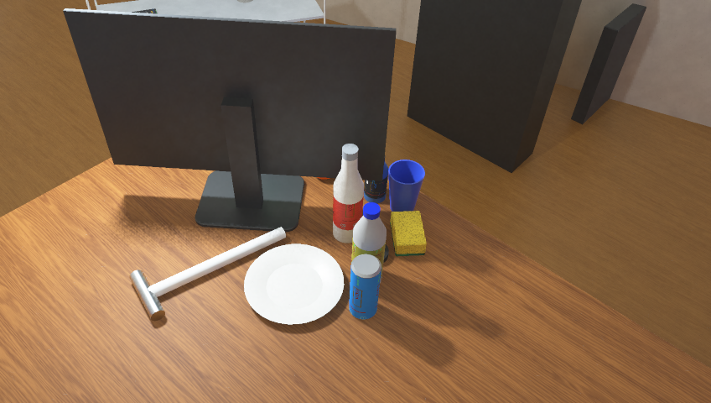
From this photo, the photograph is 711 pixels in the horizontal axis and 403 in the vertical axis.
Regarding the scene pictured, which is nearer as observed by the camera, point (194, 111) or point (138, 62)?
point (138, 62)

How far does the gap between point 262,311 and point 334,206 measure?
24.8 centimetres

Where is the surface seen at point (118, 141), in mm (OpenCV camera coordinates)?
(-479, -121, 1222)

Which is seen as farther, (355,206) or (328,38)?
(355,206)

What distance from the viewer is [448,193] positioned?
8.798 ft

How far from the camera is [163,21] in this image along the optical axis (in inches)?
40.36

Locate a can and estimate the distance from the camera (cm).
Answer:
[365, 286], 105.0 cm

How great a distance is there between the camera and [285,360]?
3.484 feet

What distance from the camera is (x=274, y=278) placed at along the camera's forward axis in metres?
1.18

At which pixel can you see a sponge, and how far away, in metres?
(407, 233), 1.233 metres

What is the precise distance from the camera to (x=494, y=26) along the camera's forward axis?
2.43m

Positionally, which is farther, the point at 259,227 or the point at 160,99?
the point at 259,227

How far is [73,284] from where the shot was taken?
1160 mm

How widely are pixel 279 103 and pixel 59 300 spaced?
0.55 m

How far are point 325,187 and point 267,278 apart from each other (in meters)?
0.28

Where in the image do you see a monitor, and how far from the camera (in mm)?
(238,103), 1117 mm

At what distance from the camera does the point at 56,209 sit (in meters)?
1.29

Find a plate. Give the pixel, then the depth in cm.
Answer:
[293,284], 117.3 cm

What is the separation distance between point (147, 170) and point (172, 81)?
1.127 feet

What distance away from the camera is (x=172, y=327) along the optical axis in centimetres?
110.1

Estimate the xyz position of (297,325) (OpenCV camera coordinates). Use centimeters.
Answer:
(-10.7, 22.8, 111.3)
